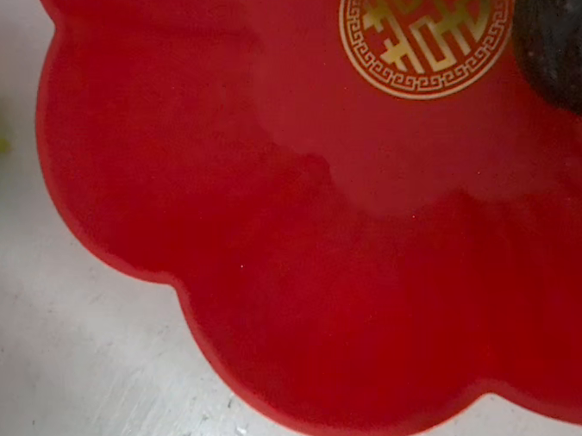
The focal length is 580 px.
the spot at pixel x=374, y=326 depth (from camera)	17.1 cm
the spot at pixel x=269, y=313 distance from viewpoint	17.5 cm
est. distance the spot at pixel x=467, y=30 to the spot at pixel x=224, y=56	8.9 cm
spatial distance the spot at pixel x=269, y=313 to the spot at pixel x=31, y=239	12.0 cm
camera range to the spot at pixel x=31, y=239	23.9 cm
the spot at pixel x=224, y=56 camera distance	22.2 cm
